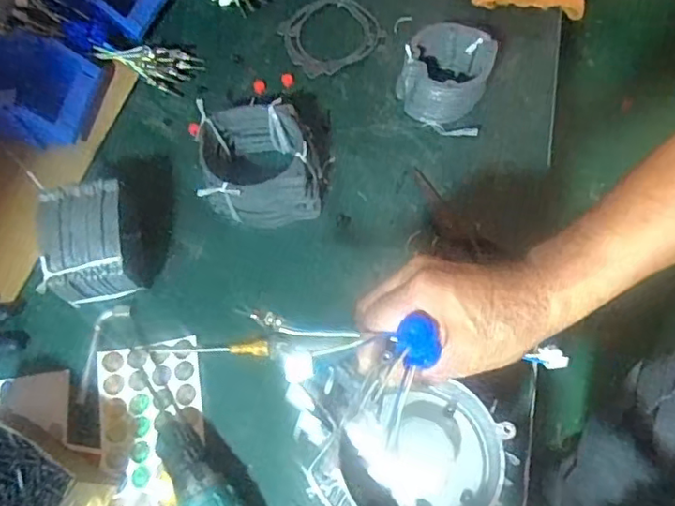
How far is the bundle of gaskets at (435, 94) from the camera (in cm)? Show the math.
Opposite edges: (459, 23), (431, 124)
Actual size: about 12.8 cm
Apparent size = sqrt((459 - 431)^2 + (124 - 23)^2) = 105 px
Focal length: about 590 px
Distance = focal length * actual size / apparent size = 590 * 12.8 / 105 = 71.9 cm
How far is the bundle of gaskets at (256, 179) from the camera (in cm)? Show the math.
Opposite edges: (199, 162), (322, 163)
Actual size: about 14.0 cm
Apparent size = sqrt((322 - 199)^2 + (163 - 162)^2) = 123 px
Distance = focal length * actual size / apparent size = 590 * 14.0 / 123 = 67.2 cm
